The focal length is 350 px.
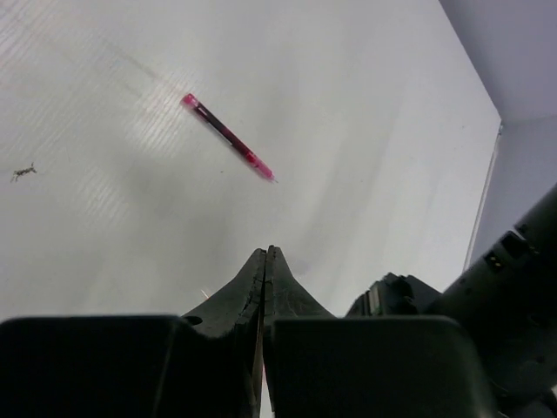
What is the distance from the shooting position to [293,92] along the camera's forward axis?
37.8cm

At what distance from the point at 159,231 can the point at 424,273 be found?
42.2 centimetres

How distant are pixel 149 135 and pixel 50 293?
0.455 ft

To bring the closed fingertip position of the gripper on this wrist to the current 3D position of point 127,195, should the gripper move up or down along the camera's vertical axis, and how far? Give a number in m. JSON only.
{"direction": "up", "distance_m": 0.032}

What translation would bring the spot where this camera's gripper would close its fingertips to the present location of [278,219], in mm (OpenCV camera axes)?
(4, -10, 215)

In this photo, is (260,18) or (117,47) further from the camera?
(260,18)

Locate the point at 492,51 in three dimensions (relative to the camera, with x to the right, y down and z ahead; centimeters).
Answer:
(39.8, -30.0, 63.8)

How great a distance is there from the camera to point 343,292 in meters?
0.43

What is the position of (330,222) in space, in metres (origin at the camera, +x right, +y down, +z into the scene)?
(0.060, 0.013, 0.412)

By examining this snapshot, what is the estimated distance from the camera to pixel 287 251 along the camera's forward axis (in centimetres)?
37.2

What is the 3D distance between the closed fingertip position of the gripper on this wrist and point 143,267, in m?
0.17

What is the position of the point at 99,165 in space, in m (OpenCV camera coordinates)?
(-0.138, -0.035, 0.261)

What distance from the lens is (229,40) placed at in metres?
0.33

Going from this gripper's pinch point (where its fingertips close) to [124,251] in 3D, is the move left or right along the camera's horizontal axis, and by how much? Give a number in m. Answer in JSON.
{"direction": "left", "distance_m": 0.118}

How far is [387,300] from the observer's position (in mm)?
175

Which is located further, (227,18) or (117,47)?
(227,18)

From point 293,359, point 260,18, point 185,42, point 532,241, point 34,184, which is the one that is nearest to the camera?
point 293,359

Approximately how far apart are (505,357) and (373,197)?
13.27 inches

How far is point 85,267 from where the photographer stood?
0.25m

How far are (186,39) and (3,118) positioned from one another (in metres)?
0.16

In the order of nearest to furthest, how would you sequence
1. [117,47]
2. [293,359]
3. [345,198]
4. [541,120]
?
[293,359] < [117,47] < [345,198] < [541,120]

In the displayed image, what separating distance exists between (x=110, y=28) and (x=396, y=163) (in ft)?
1.26

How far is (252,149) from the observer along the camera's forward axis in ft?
1.13

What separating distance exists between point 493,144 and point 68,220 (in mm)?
765

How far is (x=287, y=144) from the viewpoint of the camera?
37.2 cm

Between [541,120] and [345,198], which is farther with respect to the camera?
[541,120]

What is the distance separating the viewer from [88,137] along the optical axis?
0.26 metres
